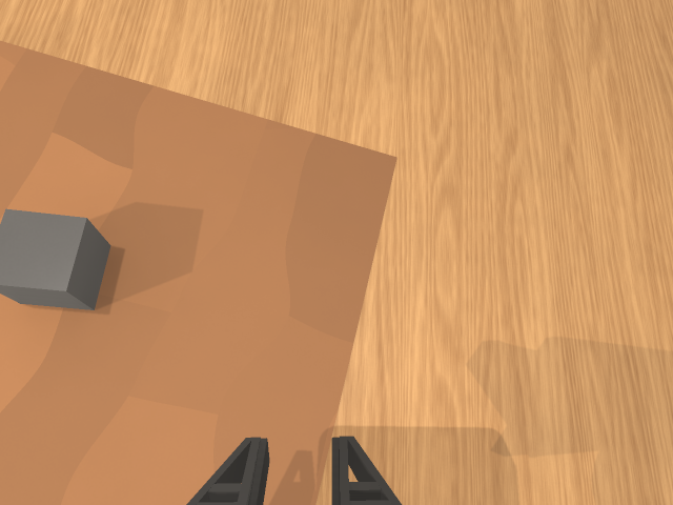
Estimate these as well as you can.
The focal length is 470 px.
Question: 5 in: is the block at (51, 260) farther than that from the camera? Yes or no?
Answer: yes

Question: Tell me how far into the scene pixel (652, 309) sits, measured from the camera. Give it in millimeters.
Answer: 220 mm, roughly.

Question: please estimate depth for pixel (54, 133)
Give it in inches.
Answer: About 8.3 in.

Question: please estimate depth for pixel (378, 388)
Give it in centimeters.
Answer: Its depth is about 19.0 cm.

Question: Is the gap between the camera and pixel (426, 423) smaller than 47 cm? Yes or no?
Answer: yes

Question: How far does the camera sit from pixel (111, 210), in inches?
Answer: The depth is 7.9 in.

